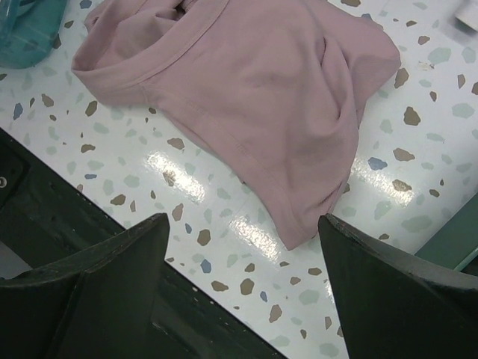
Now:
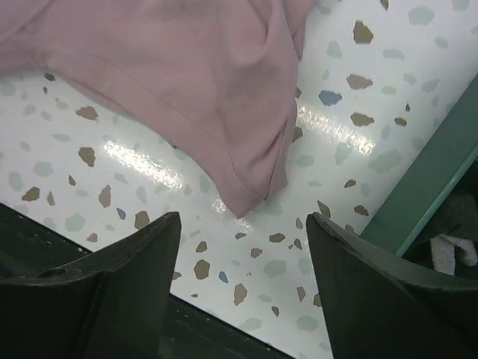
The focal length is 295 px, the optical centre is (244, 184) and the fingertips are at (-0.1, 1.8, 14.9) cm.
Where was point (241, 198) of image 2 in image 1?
[294, 234]
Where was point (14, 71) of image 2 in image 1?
[128, 103]
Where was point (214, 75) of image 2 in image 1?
[287, 134]
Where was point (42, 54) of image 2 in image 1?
[157, 98]
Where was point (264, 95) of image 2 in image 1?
[328, 159]
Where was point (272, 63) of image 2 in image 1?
[340, 137]
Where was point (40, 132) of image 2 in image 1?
[135, 152]
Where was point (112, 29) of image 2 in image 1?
[214, 87]
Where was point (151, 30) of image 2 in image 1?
[244, 92]
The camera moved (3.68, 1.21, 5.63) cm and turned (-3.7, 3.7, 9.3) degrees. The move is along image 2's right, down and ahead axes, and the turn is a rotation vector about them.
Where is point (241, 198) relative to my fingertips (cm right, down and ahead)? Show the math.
Same point in image 1: (294, 234)
Lens distortion: small
With the camera's turn undone = (294, 234) rotated by (3.7, -3.7, -9.3) degrees = (280, 207)
Parallax in x = 280 - 241 = 39 px
Pixels from centre = 280 - 244 = 36 px
Depth = (focal length * move right - pixels from centre * move ahead) / parallax = (295 * 3.68 - 36 * 5.63) / 39 = (1085.6 - 202.68) / 39 = 882.92 / 39 = 22.6 cm
Right of the camera = (x - centre x) * depth / focal length = (241 - 244) * 22.6 / 295 = -0.2 cm
Down from the camera = (y - centre y) * depth / focal length = (198 - 184) * 22.6 / 295 = 1.1 cm
Offset = (right, down, depth) - fingertips = (-0.2, 1.1, 22.6) - (-0.1, 1.8, 14.9) = (-0.1, -0.7, 7.7) cm
Is that point where the fingertips would close? no
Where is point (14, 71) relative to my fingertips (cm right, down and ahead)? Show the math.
Same point in image 1: (128, 103)
Lens distortion: small
With the camera's turn undone = (128, 103) rotated by (3.7, -3.7, -9.3) degrees = (89, 102)
Parallax in x = 89 - 14 = 75 px
Pixels from centre = 89 - 244 = -155 px
Depth = (focal length * move right - pixels from centre * move ahead) / parallax = (295 * 3.68 - (-155) * 5.63) / 75 = (1085.6 - (-872.65)) / 75 = 1958.25 / 75 = 26.1 cm
Right of the camera: about -20.7 cm
Down from the camera: about -10.1 cm
Offset = (right, down, depth) - fingertips = (-20.7, -10.1, 26.1) - (-0.1, 1.8, 14.9) = (-20.6, -11.9, 11.2) cm
Is that point where the fingertips would close? no
